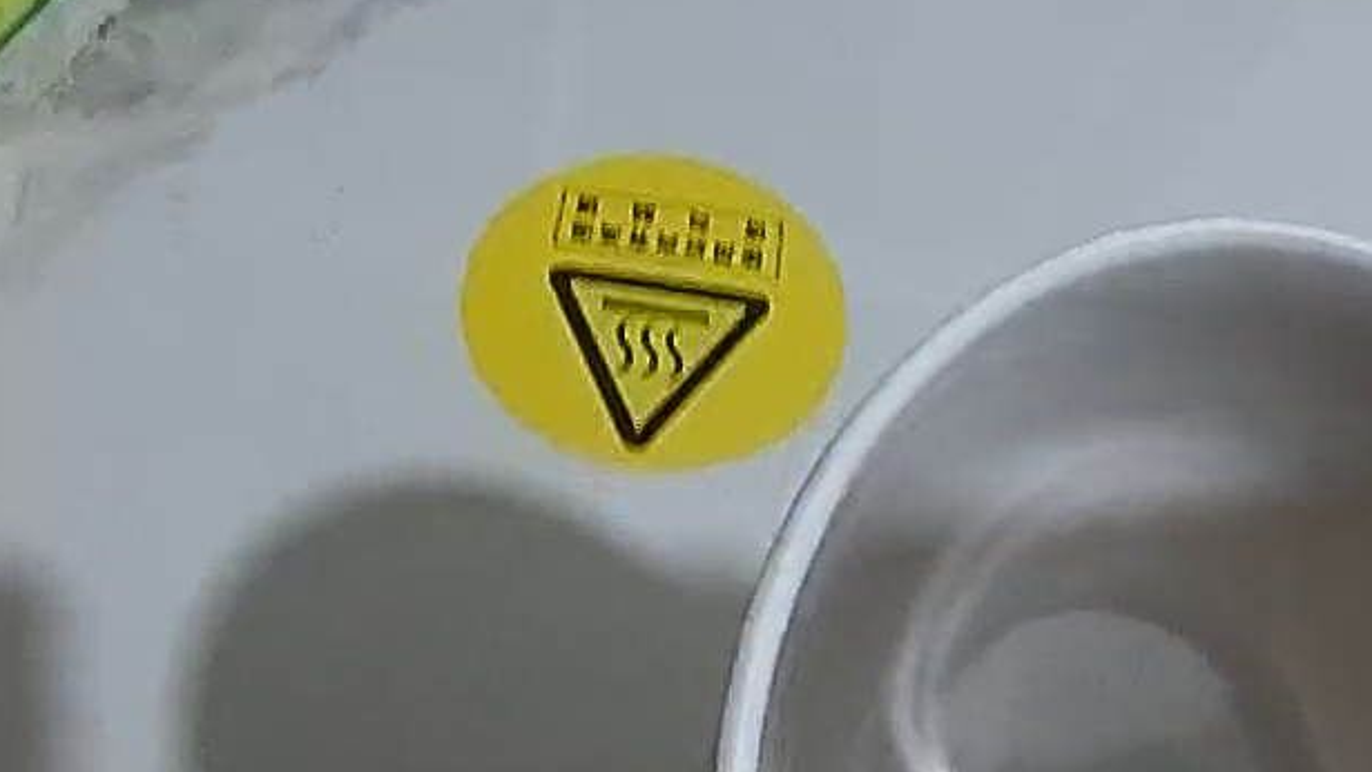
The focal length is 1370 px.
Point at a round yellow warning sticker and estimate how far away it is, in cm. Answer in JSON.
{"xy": [652, 313], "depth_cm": 34.2}
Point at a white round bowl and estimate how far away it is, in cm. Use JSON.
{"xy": [1223, 596], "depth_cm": 16.3}
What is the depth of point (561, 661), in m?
0.299
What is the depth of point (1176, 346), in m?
0.135
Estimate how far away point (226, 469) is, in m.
0.303
